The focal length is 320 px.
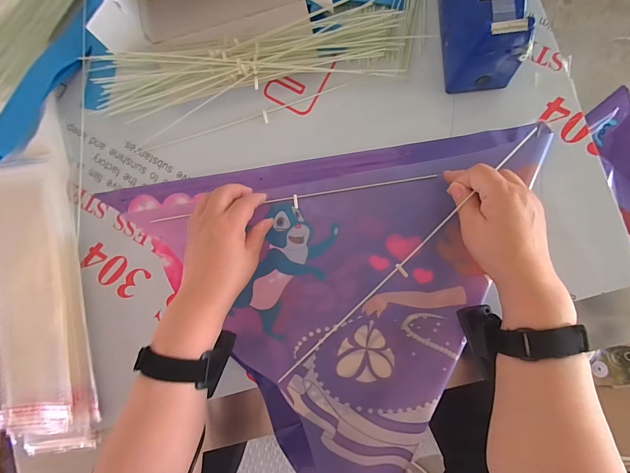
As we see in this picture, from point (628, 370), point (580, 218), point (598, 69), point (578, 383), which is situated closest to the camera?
point (578, 383)

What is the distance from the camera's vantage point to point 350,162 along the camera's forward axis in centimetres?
39.5

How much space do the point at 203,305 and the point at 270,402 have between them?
16.2 centimetres

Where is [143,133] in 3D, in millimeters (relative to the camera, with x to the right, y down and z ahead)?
(-224, -135, 440)

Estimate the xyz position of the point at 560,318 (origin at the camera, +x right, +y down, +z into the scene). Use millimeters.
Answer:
(204, 68, 257)

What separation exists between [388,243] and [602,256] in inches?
9.40

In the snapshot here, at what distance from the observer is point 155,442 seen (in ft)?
0.90

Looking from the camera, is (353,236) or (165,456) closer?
(165,456)

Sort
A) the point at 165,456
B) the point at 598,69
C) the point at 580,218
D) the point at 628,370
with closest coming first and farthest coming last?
the point at 165,456
the point at 580,218
the point at 628,370
the point at 598,69

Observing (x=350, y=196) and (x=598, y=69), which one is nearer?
(x=350, y=196)

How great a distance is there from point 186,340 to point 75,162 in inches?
12.35

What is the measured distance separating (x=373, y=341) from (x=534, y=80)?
14.26 inches

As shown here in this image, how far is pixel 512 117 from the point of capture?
0.38 metres

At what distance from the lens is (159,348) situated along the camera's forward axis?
293 mm

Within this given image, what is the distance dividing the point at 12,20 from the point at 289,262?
0.50 m

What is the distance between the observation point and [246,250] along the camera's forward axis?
342 mm

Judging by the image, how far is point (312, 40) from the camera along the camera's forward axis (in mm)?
391

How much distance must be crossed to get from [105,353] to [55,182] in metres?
0.23

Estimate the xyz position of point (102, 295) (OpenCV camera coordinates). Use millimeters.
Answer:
(-273, 77, 430)

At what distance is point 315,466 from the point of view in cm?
37.2

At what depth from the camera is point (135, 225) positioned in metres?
0.43

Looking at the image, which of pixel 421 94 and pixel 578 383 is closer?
pixel 578 383

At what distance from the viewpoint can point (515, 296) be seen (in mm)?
275
